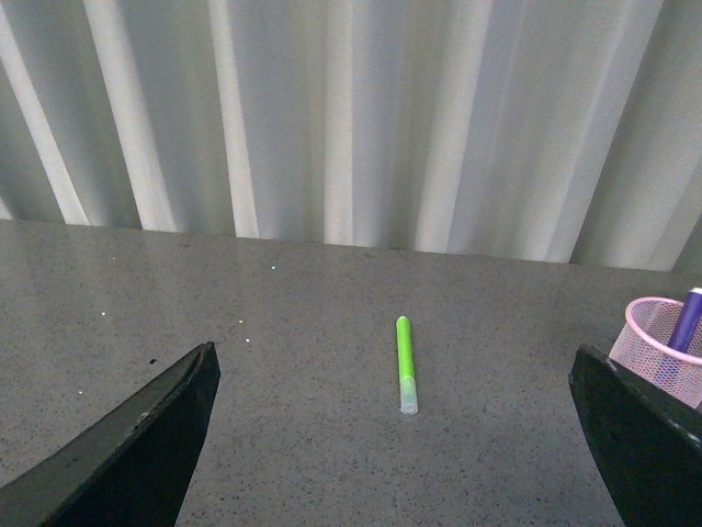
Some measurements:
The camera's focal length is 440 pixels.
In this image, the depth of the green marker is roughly 42.9 centimeters.
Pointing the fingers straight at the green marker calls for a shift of 4.8 centimeters right and 24.6 centimeters down.
